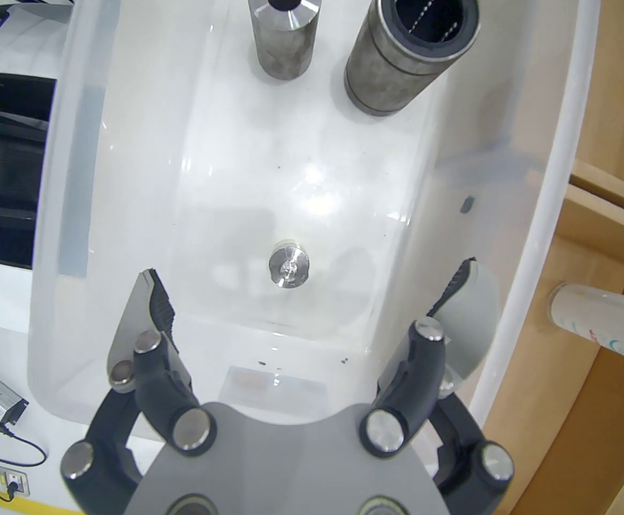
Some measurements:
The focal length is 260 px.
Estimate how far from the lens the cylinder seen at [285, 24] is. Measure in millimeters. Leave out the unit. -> 123
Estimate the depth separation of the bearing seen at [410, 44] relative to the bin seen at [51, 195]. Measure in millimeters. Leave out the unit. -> 28
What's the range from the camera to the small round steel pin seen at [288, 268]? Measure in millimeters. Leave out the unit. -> 147
